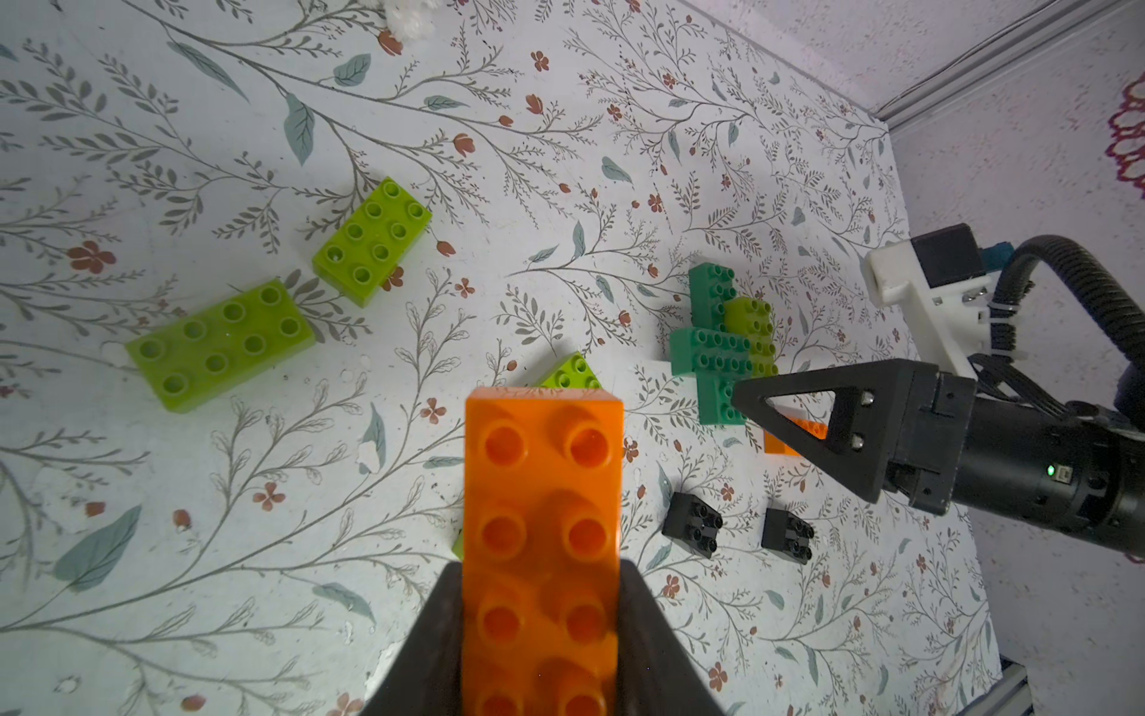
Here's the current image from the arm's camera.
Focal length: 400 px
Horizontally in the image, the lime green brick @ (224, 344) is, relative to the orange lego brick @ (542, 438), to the left.
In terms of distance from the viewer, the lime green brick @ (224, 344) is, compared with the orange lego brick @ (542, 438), farther.
